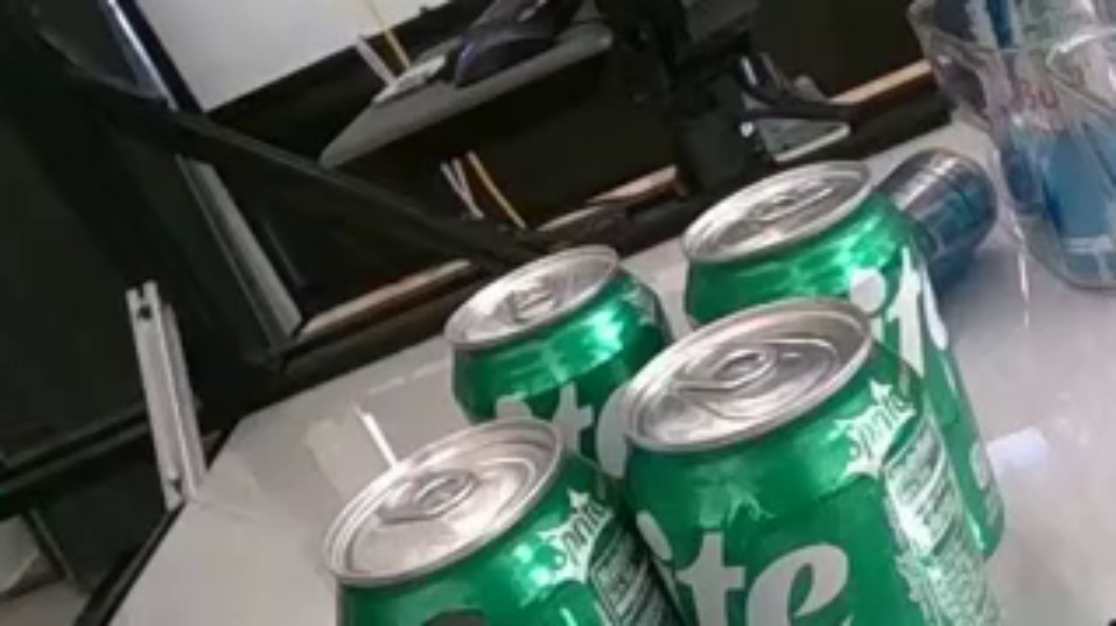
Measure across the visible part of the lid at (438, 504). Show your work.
Actual span ≈ 5.2 cm
Endpoints: (332, 571), (555, 432)
Span in the image = √((555 − 332)² + (571 − 432)²) = 263 px
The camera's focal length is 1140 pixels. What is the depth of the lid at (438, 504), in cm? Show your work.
Depth = focal length × actual span / span in the image = 1140 × 5.2 / 263 = 22.5 cm
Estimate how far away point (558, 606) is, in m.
0.213
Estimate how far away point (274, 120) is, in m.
2.811
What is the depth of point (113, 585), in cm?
62.6
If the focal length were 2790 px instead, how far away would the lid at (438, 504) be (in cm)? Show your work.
Depth = focal length × actual span / span in the image = 2790 × 5.2 / 263 = 55.2 cm
